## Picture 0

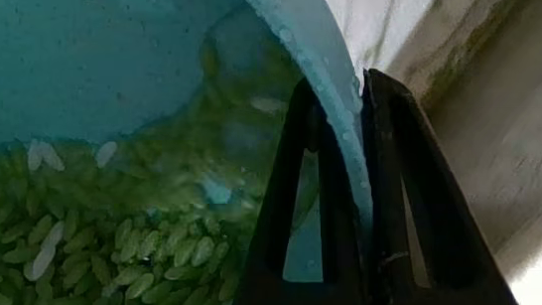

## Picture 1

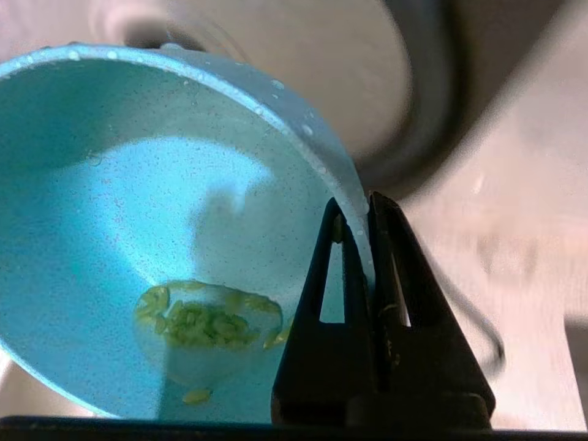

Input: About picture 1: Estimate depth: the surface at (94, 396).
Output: around 158 mm
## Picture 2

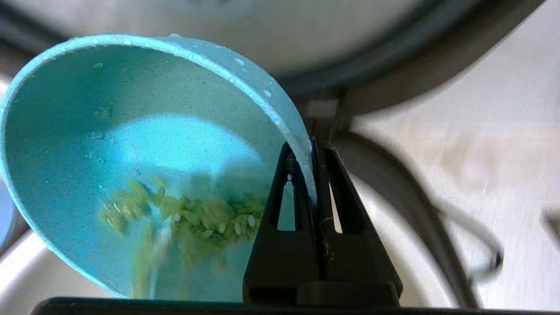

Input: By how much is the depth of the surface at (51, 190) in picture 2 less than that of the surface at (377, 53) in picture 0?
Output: 283 mm
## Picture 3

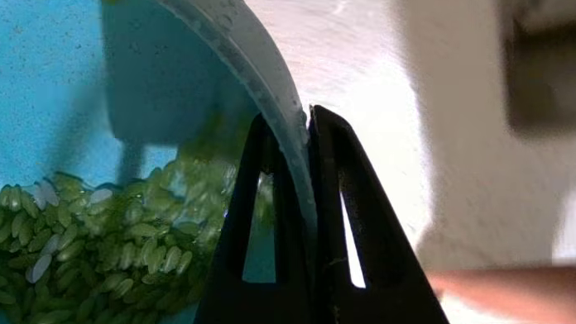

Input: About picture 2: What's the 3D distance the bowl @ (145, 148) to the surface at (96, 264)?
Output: around 69 mm
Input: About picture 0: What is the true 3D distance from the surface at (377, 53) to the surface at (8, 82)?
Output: around 296 mm
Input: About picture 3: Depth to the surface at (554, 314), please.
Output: around 412 mm
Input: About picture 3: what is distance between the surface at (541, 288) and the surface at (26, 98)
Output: around 381 mm
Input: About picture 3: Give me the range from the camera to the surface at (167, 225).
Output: around 164 mm
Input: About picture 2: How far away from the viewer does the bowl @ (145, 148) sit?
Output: around 172 mm
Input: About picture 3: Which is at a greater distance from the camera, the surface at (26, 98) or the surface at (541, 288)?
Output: the surface at (541, 288)
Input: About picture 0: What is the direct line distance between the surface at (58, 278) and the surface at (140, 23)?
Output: around 71 mm
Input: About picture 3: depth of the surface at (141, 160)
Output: around 168 mm
